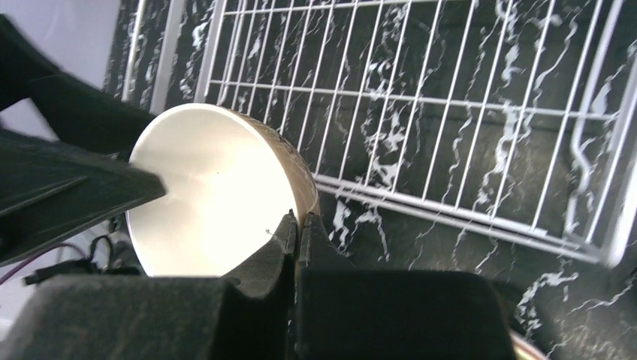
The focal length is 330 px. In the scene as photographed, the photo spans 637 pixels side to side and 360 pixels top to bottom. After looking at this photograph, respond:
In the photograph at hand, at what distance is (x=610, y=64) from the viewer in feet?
0.791

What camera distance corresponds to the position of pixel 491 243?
0.909 feet

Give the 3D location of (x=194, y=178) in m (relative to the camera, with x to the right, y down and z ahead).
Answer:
(-0.076, -0.003, 0.199)

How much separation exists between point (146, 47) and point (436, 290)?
0.664 m

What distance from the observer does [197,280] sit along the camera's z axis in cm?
3.3

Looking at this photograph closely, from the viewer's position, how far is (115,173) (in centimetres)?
16.2

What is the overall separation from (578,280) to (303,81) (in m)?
0.324

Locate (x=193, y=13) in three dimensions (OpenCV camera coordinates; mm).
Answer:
(-195, -263, 501)

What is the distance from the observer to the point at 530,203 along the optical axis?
263mm

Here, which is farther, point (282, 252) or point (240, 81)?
point (240, 81)

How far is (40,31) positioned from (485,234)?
749mm

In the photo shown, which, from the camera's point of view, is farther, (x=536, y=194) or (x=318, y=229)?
(x=536, y=194)

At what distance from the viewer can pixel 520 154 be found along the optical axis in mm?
268

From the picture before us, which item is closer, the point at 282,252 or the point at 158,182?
the point at 282,252

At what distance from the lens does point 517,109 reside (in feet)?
0.889

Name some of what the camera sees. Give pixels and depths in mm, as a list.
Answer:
- bowl (210,202): 203 mm

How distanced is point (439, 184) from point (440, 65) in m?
0.112

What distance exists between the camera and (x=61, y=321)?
3.0 centimetres
